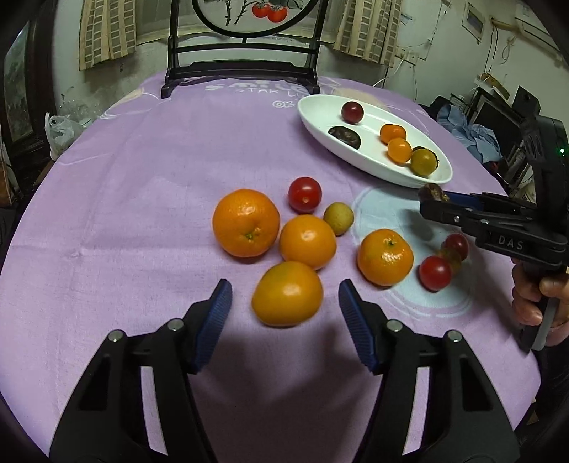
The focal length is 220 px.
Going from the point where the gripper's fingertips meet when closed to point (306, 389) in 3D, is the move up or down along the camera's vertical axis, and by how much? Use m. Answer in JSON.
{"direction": "down", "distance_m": 0.057}

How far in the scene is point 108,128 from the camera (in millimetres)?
229

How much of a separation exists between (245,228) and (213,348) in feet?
0.23

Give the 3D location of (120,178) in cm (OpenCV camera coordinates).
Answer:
(-16.8, -4.8, 17.3)

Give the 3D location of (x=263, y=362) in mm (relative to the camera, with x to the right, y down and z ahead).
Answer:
(-12, 77, 106)

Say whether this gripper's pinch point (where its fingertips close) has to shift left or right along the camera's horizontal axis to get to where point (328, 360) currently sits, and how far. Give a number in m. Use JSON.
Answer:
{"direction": "right", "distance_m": 0.027}

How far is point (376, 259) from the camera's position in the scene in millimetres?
136

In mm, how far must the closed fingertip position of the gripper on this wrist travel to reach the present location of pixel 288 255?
17

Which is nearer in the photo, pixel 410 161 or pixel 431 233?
pixel 431 233

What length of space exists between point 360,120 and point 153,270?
1.170 feet

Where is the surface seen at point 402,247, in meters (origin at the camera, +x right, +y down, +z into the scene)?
(0.082, 0.015, 0.136)

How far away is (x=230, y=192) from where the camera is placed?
0.611ft

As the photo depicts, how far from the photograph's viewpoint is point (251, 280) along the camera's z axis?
139 millimetres

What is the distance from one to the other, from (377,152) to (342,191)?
0.12m

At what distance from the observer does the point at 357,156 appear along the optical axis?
0.21m

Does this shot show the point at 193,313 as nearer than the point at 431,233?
Yes

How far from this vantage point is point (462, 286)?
6.12 inches

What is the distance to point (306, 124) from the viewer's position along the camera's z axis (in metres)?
0.24

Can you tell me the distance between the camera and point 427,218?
16.3 cm

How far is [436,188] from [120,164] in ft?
1.07

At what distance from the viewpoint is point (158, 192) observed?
172 millimetres

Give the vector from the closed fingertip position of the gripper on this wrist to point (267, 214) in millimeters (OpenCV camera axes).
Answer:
(-10, -42, 2)

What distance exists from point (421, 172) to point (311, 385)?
0.895 ft

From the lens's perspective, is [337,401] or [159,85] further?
[159,85]

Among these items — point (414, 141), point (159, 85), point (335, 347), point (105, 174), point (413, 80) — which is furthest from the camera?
point (413, 80)

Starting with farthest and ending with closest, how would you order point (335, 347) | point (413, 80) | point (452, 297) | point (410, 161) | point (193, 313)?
point (413, 80), point (410, 161), point (452, 297), point (335, 347), point (193, 313)

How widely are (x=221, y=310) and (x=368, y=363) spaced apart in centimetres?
7.2
